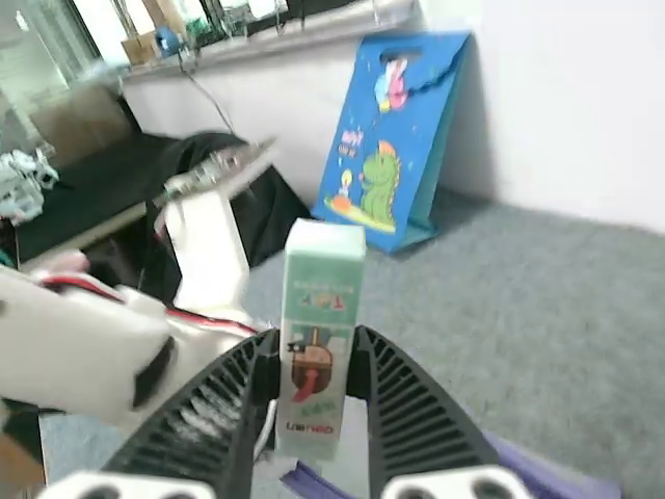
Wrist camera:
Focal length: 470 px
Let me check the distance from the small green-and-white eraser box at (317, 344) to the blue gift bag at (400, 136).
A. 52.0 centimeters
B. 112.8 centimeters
A. 52.0 centimeters
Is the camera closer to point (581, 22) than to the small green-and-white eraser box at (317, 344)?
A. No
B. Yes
A. No
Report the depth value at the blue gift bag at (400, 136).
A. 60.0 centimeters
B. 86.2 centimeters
A. 60.0 centimeters
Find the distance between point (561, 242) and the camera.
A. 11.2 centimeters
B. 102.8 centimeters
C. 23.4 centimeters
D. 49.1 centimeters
D. 49.1 centimeters
